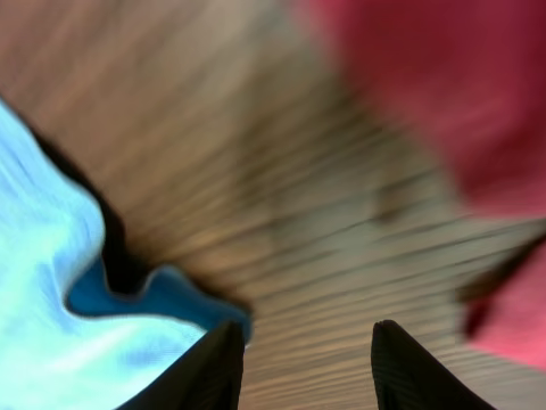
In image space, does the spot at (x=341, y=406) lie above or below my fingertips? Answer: below
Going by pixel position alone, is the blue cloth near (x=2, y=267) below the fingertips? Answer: no
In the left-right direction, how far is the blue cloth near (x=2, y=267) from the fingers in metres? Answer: 0.112 metres left
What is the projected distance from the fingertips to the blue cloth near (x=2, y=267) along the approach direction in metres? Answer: 0.040 metres
